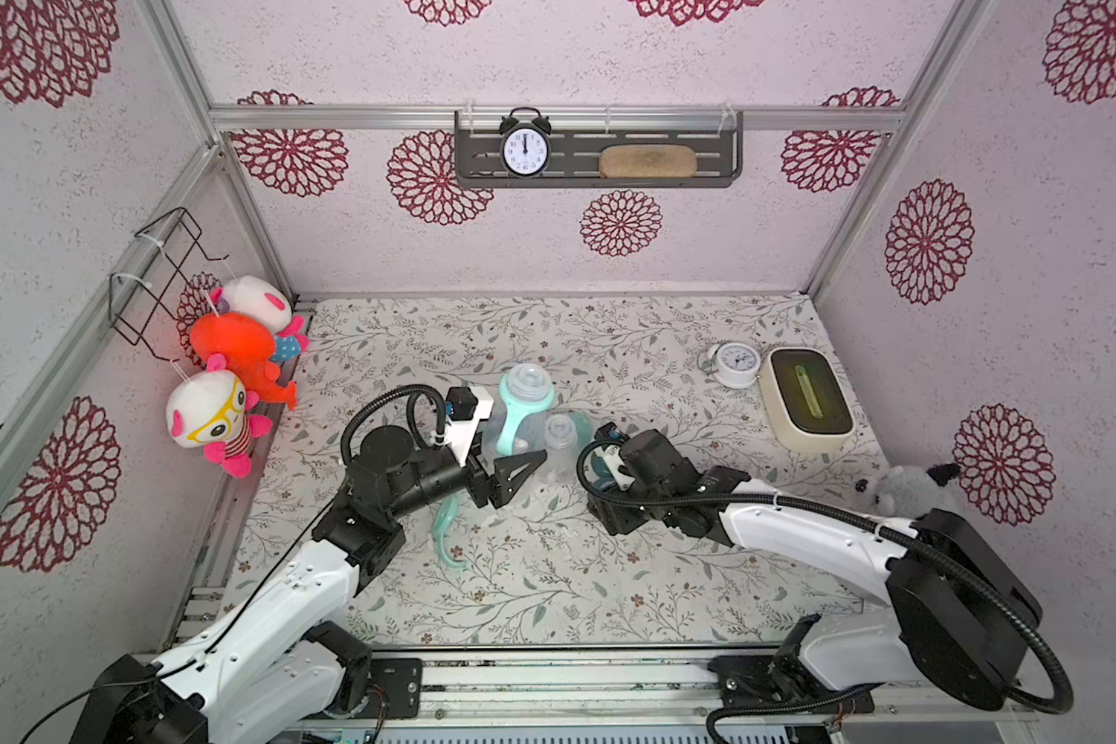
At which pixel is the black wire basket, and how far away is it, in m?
(160, 249), 0.793 m
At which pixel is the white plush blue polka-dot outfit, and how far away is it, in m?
(253, 297), 0.955 m
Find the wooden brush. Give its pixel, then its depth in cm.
(615, 161), 92.2 cm
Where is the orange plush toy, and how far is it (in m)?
(245, 345), 0.927 m
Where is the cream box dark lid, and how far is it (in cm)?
(806, 402), 98.7 cm
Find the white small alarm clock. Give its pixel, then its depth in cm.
(737, 363), 107.0 cm
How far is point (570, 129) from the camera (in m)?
0.936
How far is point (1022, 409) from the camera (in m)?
0.762
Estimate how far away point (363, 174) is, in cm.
104.6
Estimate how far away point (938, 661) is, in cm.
45.0
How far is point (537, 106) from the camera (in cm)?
94.3
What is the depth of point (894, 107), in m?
0.952
